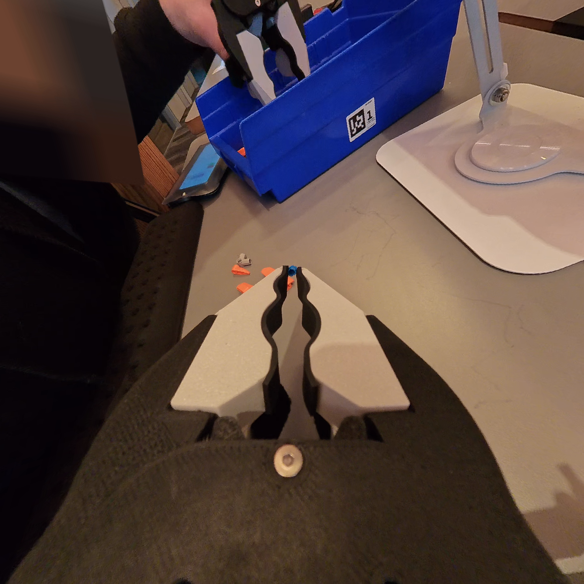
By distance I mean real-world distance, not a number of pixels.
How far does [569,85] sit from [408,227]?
223 mm

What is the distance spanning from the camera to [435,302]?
0.18 m

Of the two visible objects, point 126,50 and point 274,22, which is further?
point 126,50

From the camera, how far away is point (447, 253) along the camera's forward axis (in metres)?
0.20

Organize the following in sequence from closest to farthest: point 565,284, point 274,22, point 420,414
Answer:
point 420,414, point 565,284, point 274,22

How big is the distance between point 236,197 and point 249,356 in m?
0.34

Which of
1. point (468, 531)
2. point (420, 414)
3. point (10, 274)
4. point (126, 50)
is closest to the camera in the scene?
point (468, 531)

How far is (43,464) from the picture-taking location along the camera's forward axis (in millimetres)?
196

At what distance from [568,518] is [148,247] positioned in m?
0.43

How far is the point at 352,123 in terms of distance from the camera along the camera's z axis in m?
0.29

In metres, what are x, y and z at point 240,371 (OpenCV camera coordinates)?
(-0.015, 0.024, 0.072)

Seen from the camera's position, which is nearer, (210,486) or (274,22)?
(210,486)

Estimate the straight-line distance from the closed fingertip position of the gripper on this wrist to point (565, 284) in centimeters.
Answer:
17.1

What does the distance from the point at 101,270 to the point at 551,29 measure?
0.64 meters

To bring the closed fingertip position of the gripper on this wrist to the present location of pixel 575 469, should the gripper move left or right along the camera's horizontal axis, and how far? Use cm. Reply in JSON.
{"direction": "right", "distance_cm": 13.0}

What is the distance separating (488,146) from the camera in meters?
0.22

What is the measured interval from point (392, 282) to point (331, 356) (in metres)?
0.14

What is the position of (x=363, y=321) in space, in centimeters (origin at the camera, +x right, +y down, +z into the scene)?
(2.7, 1.1, 9.2)

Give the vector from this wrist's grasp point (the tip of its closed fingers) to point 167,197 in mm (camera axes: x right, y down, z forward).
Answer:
(-215, -148, 268)

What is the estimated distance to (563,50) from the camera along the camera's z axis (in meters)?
0.28

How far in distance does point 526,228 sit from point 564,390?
0.11 m

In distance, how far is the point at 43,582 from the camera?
0.124 feet

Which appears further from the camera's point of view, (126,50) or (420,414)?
(126,50)

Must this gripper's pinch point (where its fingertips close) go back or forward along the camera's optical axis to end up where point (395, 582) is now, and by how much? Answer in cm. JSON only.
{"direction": "back", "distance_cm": 11.6}

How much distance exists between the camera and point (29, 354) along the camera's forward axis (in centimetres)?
18.6

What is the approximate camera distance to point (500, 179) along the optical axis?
0.20 m

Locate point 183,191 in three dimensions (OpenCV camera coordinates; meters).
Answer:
(-0.179, -0.167, 0.406)
